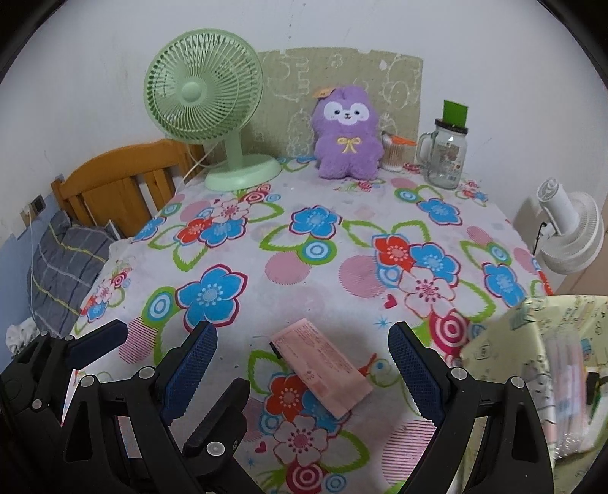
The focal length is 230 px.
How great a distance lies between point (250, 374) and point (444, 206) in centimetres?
39.7

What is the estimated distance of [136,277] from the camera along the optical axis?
10.60 inches

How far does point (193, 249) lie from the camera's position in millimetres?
306

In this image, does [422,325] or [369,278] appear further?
[369,278]

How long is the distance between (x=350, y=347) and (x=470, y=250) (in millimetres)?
229

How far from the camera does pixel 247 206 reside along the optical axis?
379 millimetres

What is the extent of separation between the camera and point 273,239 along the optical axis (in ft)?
1.013

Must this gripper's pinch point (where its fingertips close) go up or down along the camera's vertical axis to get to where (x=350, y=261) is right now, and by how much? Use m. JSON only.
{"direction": "up", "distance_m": 0.035}

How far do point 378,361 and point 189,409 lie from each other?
169 mm

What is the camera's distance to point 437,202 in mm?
363

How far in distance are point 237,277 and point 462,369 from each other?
0.783 feet

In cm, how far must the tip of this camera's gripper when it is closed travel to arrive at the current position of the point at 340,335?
8.6

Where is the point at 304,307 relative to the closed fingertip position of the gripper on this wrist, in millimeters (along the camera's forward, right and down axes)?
(98, 2, 10)

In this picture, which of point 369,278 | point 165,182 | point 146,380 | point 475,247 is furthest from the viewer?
point 165,182

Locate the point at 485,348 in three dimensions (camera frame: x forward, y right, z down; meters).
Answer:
(0.126, 0.137, 0.066)

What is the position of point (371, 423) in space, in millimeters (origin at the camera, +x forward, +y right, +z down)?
(142, 53, 124)

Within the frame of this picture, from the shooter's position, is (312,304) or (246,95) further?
(246,95)

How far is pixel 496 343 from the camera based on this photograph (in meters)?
0.114

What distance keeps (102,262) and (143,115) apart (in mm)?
502

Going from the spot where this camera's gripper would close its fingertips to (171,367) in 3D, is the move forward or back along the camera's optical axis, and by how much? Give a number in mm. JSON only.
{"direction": "back", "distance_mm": 57}

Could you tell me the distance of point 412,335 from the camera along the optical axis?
95 mm

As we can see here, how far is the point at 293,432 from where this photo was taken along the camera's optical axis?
14.2 centimetres

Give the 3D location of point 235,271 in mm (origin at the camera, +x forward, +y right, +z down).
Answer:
(269, -79, 13)

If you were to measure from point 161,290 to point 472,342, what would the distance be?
0.333 metres

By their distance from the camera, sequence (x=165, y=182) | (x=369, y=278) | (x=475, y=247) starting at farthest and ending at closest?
1. (x=165, y=182)
2. (x=475, y=247)
3. (x=369, y=278)

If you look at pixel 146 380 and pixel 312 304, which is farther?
pixel 312 304

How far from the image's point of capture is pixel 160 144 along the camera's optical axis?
1.648 ft
